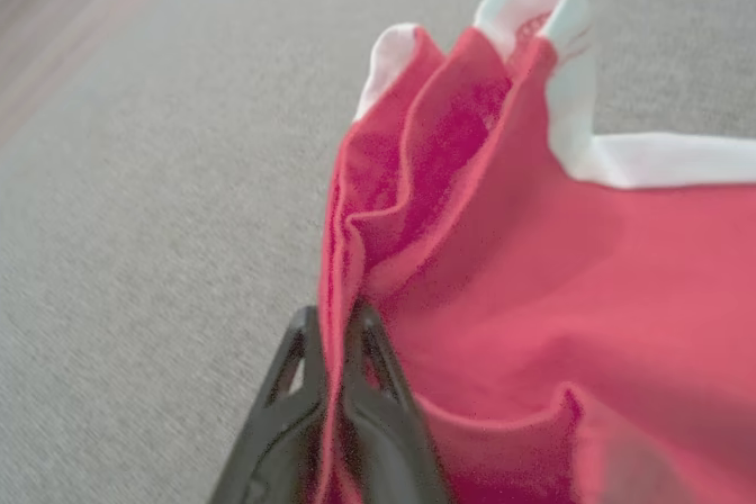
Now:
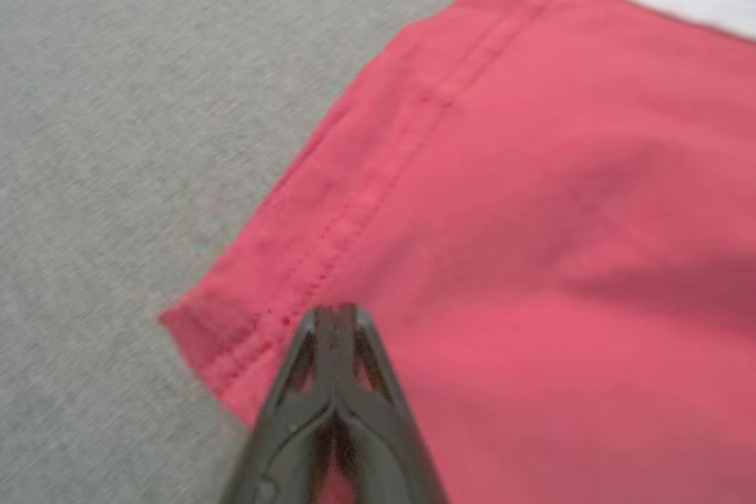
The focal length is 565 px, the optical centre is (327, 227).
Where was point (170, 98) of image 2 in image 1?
[167, 332]
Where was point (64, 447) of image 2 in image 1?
out of view
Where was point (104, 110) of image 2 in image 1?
[113, 362]
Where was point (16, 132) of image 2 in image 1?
[44, 407]
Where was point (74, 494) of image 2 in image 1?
out of view
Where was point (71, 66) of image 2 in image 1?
[74, 323]
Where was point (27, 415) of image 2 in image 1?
out of view
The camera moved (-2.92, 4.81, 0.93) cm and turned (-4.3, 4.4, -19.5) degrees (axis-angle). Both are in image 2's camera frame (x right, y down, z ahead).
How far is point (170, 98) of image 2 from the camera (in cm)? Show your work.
Same point in image 1: (167, 332)
Lens distortion: small
Corrected for the turn = (167, 332) rotated by (4.3, -4.4, 19.5) degrees = (102, 224)
Shift in y = 224 - 98 = 126 px
Pixels from centre = 224 - 227 = -3 px
Depth = (focal length * move down - pixels from centre * move ahead) / shift = (565 * 4.81 - (-3) * 0.93) / 126 = (2717.65 - (-2.79)) / 126 = 2720.44 / 126 = 21.6 cm
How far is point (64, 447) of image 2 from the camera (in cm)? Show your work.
Same point in image 1: out of view, so can't triangulate
Estimated depth ≈ 14.9 cm
